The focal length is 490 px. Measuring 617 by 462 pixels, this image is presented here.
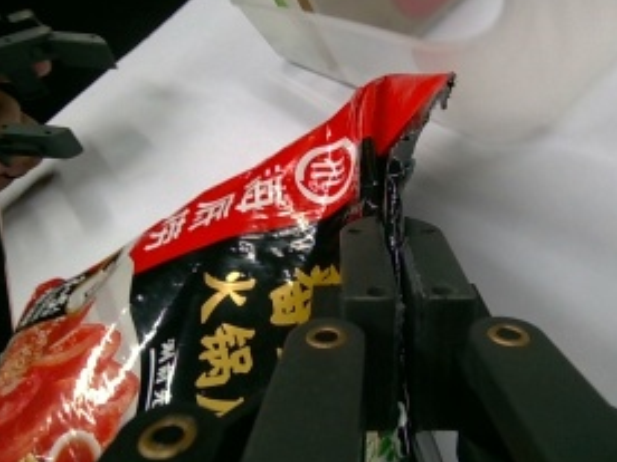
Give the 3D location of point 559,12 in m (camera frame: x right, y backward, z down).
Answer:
(0.075, -0.137, -0.065)

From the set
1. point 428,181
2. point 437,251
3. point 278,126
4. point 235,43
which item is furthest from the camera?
point 235,43

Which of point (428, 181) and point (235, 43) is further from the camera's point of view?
point (235, 43)

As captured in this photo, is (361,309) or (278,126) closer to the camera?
(361,309)

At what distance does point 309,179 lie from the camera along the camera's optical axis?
0.468ft

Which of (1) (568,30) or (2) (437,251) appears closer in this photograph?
(2) (437,251)

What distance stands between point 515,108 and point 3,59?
0.342 m

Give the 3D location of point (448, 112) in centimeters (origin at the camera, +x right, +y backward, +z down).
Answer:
(5.4, -18.1, -4.5)

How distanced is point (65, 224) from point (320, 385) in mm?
335

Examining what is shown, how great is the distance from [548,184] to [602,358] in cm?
6.3

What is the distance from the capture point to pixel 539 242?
0.483 feet

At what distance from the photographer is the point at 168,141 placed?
34.7 centimetres

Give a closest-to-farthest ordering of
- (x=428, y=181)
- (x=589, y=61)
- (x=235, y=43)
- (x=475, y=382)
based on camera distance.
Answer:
1. (x=475, y=382)
2. (x=589, y=61)
3. (x=428, y=181)
4. (x=235, y=43)

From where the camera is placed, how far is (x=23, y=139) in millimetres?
318

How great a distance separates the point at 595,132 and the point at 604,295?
0.064 metres

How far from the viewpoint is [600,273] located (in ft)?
0.430

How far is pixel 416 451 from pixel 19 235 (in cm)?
37.9

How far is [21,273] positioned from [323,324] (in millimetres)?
325

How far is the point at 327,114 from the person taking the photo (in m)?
0.261

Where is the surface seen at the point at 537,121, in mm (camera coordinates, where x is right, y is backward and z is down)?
(82, -166, -39)

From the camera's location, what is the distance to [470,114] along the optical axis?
0.170 meters

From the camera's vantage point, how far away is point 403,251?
0.094m

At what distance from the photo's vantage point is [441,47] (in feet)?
0.471
